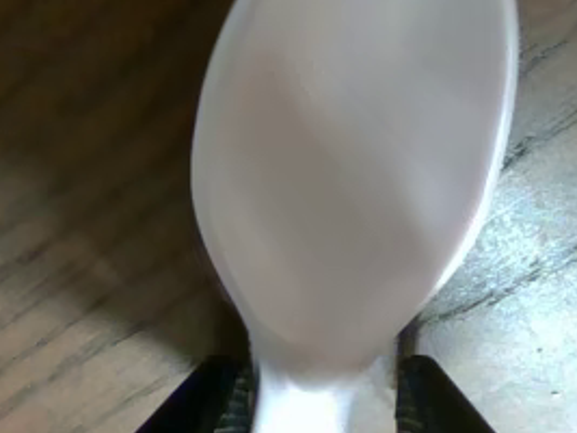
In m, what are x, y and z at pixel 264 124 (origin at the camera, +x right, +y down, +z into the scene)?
(-0.002, -0.010, 0.075)

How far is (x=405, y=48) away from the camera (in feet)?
0.23

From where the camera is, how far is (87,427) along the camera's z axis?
0.356ft

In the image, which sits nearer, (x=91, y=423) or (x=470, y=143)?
(x=470, y=143)

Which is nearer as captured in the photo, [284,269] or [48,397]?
[284,269]

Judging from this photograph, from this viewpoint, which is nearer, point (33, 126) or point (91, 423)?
point (33, 126)

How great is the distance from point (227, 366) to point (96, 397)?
0.074ft

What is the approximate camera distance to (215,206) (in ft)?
0.27

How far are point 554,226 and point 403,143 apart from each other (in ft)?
0.08

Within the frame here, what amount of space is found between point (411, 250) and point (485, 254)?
0.01 metres

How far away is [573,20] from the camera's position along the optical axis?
0.07 m

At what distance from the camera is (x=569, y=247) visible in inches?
3.49

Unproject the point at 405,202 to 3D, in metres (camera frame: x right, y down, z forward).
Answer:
(0.013, -0.002, 0.079)

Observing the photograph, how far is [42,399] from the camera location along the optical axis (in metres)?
0.11

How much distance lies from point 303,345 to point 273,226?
19mm

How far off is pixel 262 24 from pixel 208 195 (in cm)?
2.1

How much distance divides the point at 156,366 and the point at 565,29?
0.07 meters

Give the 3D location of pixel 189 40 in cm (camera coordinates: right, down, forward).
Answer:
(-1.1, -1.9, 7.5)

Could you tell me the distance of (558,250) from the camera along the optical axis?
0.09m

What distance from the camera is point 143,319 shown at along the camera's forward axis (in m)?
0.10

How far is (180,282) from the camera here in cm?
9.3
